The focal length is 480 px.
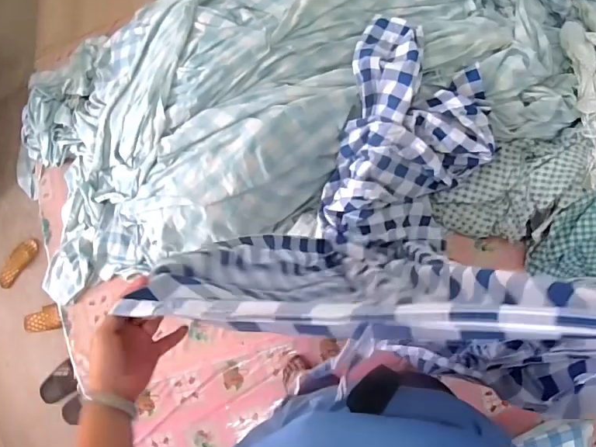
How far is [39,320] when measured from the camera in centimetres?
159.1

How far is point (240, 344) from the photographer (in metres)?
1.312

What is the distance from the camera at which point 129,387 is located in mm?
469

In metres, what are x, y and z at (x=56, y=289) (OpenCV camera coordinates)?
(-0.771, 0.167, 1.358)

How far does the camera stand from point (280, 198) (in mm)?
1213

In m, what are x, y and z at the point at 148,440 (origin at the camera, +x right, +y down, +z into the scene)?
(-0.474, 0.614, 1.269)

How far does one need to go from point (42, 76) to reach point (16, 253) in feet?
2.174

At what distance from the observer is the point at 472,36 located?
3.846 ft

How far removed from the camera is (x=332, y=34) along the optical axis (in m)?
1.137

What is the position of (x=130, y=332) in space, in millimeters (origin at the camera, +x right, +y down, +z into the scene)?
(-191, 112, 502)

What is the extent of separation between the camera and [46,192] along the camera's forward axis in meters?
1.430

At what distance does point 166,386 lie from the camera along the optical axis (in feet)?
4.255

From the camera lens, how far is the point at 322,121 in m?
1.163
